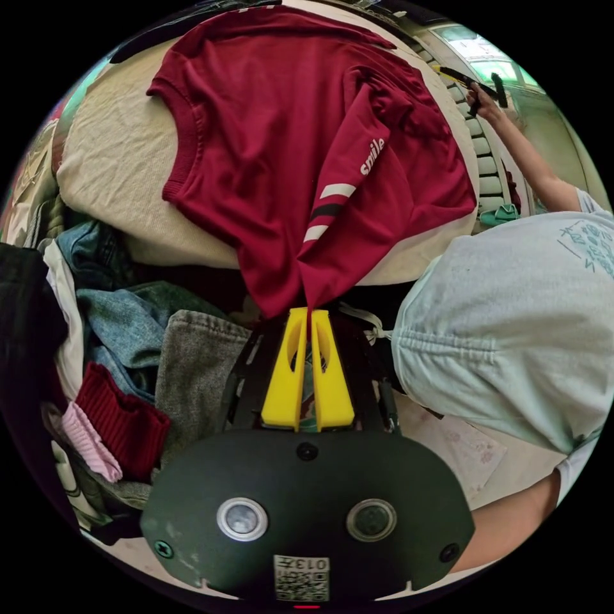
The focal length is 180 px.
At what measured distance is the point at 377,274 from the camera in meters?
0.25

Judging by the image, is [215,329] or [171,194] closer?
[171,194]

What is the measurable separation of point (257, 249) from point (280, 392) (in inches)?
5.26

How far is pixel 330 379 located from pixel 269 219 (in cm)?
15.8

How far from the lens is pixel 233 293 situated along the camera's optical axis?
0.24 m

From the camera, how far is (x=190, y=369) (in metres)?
0.14

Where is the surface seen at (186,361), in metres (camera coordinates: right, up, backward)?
(-0.115, -0.045, -0.141)

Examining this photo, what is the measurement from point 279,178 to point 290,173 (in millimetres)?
12

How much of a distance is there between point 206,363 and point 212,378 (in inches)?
0.66

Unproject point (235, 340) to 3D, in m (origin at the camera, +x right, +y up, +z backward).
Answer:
(-0.087, -0.033, -0.198)

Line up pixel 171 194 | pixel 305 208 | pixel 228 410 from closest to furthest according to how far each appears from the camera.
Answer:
pixel 228 410, pixel 171 194, pixel 305 208

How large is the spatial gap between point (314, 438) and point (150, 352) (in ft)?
0.51

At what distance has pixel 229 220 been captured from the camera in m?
0.14

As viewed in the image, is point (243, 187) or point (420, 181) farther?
point (420, 181)

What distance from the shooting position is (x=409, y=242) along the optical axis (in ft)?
0.87

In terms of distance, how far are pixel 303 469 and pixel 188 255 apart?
0.20 meters

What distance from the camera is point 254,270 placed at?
6.39 inches

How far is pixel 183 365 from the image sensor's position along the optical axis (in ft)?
0.45

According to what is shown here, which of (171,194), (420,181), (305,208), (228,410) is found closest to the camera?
(228,410)

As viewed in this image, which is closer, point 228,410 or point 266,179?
point 228,410

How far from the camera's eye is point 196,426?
130mm

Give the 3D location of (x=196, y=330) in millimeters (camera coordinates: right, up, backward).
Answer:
(-114, -18, -158)

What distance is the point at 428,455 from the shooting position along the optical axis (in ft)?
0.13
